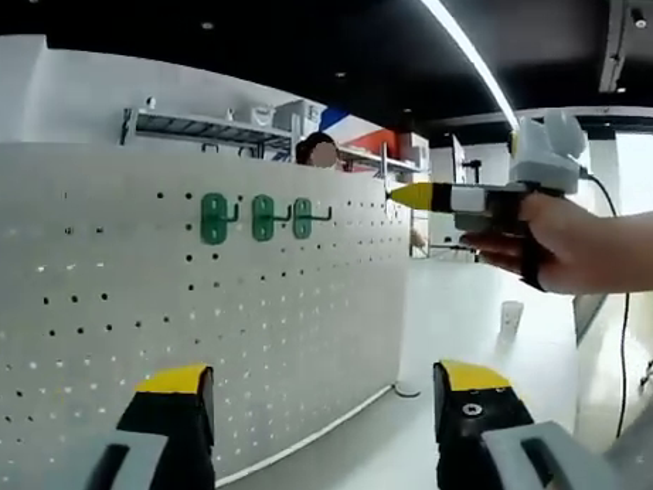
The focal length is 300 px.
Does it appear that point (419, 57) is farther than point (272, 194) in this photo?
Yes

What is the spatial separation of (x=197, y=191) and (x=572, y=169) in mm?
326

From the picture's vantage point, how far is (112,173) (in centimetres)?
17.8

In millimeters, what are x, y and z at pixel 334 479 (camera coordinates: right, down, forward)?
(12, 293, 289)

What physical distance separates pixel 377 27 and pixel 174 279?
2955 millimetres

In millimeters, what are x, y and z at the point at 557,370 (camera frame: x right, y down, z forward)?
(497, 279, 461)

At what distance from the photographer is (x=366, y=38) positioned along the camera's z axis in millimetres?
2438

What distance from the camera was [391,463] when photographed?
312mm

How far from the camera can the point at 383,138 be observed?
4.68 meters

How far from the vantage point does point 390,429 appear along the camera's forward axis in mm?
388

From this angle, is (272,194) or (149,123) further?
(149,123)

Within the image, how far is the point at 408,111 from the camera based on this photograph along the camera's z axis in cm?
422.6

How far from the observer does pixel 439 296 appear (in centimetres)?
112.7

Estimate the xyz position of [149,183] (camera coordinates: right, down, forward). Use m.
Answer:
(-0.138, -0.046, 0.201)

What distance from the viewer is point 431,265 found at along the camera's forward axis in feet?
6.03

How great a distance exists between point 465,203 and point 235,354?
0.25m

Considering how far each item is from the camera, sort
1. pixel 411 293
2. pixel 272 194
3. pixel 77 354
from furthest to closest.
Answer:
pixel 411 293 → pixel 272 194 → pixel 77 354

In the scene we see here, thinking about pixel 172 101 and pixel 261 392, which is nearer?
pixel 261 392

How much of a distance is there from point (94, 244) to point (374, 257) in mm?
351

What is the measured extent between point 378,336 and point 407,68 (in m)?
3.50

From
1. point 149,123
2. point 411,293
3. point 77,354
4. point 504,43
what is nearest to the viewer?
point 77,354

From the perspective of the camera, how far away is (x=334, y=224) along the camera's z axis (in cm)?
36.1

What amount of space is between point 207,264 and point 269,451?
26.0 cm
